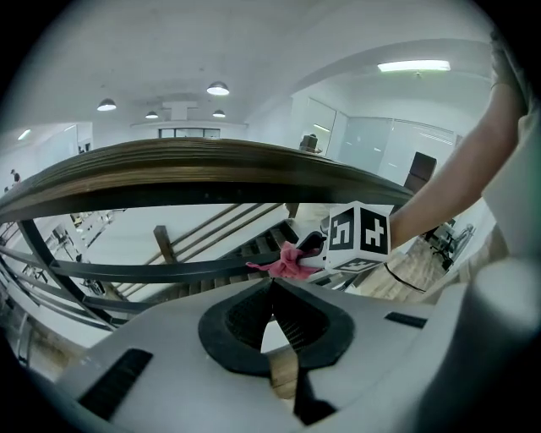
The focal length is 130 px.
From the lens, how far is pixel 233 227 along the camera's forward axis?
199.7cm

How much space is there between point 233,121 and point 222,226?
6657 mm

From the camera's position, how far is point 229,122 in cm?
579.5

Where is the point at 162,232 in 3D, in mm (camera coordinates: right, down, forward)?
(-1632, 246, 1558)

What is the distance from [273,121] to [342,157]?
2.217m

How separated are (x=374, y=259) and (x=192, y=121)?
8.311 metres

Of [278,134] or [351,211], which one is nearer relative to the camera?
[351,211]

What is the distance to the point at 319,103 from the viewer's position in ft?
7.860

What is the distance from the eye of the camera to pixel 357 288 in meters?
1.045

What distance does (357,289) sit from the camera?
104.5 centimetres

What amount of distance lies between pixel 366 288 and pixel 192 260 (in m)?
2.698

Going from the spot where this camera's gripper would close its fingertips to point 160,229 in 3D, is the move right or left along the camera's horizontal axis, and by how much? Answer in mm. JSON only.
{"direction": "left", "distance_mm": 1658}

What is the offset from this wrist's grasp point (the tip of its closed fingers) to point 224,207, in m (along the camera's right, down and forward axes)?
(-0.710, -0.183, 1.692)

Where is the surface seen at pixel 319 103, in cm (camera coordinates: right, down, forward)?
(114.2, -273.4, 240.1)

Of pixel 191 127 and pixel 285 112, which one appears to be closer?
pixel 285 112

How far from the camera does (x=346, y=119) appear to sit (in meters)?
2.750

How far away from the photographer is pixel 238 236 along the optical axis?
6.897ft

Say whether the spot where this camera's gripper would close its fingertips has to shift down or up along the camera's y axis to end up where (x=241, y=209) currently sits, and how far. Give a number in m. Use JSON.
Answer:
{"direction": "up", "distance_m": 0.161}

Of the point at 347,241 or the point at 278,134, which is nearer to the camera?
the point at 347,241

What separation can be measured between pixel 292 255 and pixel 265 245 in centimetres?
179.0

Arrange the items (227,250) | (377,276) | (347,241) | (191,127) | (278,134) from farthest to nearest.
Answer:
(191,127)
(278,134)
(227,250)
(377,276)
(347,241)

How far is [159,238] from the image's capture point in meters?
1.533

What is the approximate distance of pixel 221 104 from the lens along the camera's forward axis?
4473 millimetres

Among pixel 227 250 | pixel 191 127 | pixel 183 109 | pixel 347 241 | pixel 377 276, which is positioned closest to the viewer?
pixel 347 241

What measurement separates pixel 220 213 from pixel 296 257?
1.730 m

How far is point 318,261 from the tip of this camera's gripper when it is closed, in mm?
148

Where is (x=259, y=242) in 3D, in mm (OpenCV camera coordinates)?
(-221, 422, 2061)
